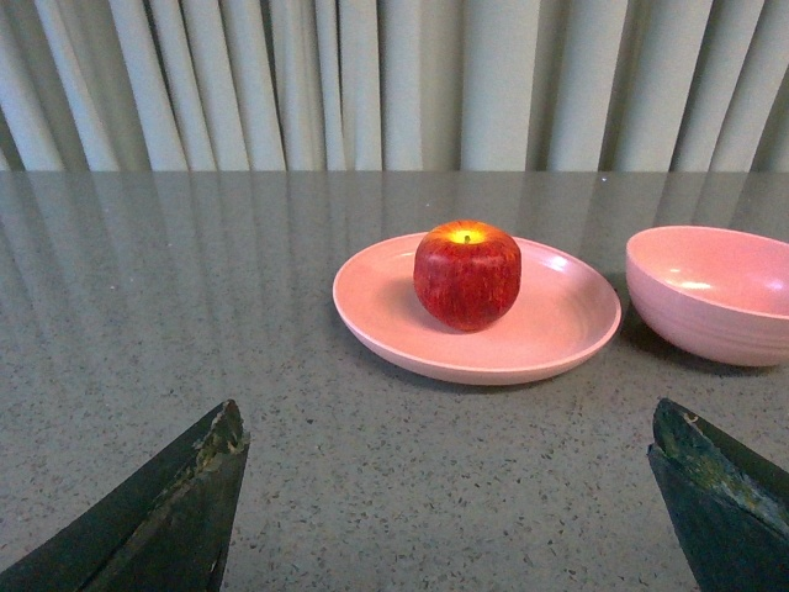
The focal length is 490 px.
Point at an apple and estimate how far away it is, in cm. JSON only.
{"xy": [466, 274], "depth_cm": 29.8}
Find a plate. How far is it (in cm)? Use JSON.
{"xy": [543, 345], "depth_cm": 32.2}
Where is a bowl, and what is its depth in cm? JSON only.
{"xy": [714, 290], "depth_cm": 37.1}
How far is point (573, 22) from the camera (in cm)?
62.6
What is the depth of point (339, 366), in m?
0.308
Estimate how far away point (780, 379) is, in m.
0.302
